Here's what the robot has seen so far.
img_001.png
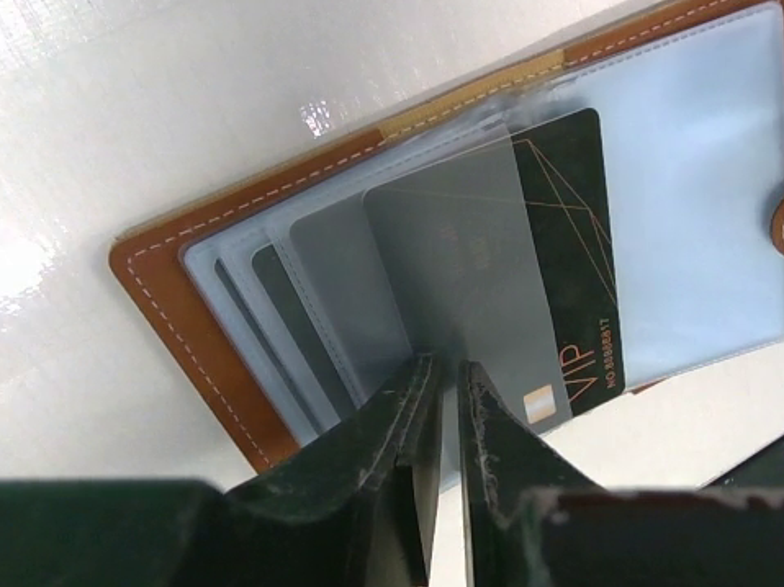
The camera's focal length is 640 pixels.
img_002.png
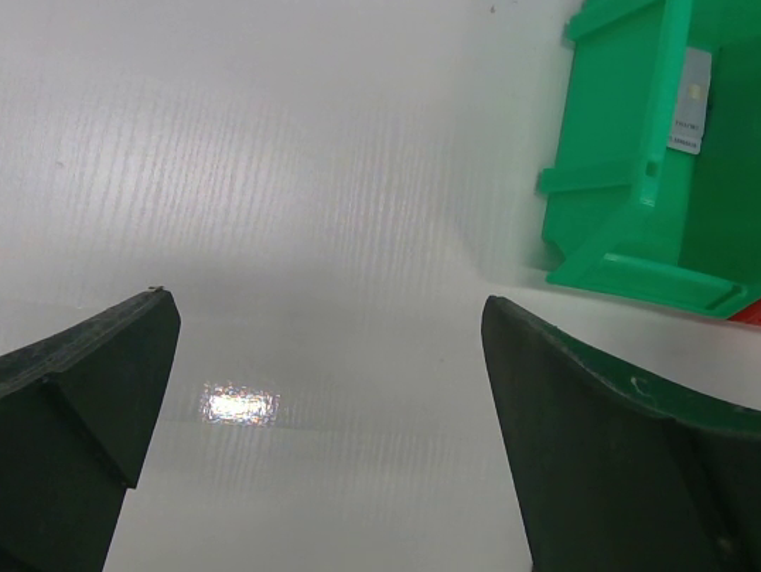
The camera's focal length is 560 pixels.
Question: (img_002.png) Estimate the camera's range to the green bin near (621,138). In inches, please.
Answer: approx. 10.1 inches

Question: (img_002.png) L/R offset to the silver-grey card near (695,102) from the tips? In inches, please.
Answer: right by 8.5 inches

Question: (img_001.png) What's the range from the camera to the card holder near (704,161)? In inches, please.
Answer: approx. 5.9 inches

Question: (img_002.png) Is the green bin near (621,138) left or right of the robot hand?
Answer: right

